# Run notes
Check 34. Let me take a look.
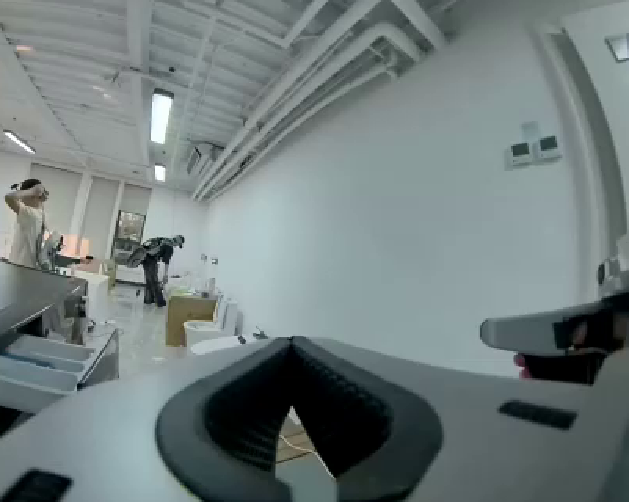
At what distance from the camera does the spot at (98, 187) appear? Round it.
3.5 m
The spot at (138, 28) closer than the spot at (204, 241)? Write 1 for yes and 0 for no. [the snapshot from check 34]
1
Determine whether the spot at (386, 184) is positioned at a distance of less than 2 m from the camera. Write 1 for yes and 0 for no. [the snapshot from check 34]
1
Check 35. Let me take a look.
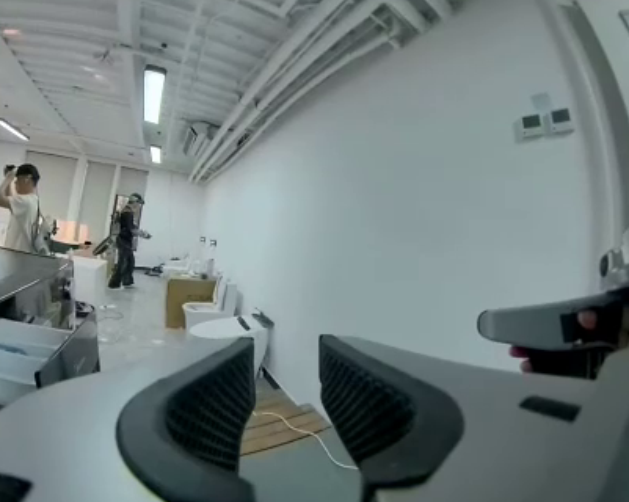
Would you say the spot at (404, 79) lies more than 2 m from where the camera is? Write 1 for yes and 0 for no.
0
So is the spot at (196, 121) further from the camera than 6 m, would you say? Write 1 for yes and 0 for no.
0
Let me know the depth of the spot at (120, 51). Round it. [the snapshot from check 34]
1.2 m
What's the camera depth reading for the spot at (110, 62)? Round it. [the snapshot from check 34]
1.3 m
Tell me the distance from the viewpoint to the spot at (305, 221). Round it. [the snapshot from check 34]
1.9 m
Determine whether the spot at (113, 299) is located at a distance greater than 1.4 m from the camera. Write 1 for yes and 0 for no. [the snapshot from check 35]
1
